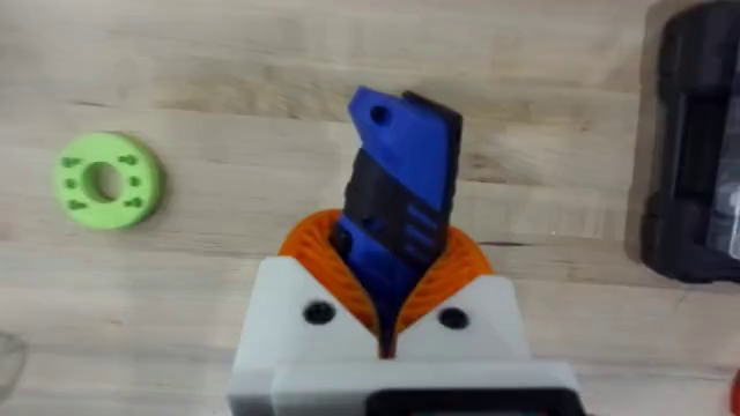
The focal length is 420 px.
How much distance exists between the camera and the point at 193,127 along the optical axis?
0.396m

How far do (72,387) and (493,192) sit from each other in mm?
459

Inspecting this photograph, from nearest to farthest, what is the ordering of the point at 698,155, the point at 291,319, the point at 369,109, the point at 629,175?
the point at 291,319 → the point at 369,109 → the point at 698,155 → the point at 629,175

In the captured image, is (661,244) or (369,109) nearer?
(369,109)

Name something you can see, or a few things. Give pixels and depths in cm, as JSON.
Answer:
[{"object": "black case", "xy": [694, 150], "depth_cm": 36.8}, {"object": "blue screwdriver", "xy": [399, 191], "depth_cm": 16.5}]

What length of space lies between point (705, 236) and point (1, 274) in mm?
643

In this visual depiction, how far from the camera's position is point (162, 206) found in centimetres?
40.3

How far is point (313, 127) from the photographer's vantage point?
0.398 m

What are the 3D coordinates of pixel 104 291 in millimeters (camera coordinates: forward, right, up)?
(412, -264, -88)

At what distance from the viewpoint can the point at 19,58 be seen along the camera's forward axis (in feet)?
1.267

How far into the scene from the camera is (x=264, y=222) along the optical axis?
0.408 meters

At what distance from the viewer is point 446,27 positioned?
0.389m

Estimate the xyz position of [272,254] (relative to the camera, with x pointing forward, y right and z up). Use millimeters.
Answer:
(411, -100, -52)

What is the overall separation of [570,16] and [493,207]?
0.189 metres

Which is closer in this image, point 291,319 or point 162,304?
point 291,319

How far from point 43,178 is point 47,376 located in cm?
19.7

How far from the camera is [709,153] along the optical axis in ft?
1.179

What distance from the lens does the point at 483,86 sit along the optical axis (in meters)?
0.396
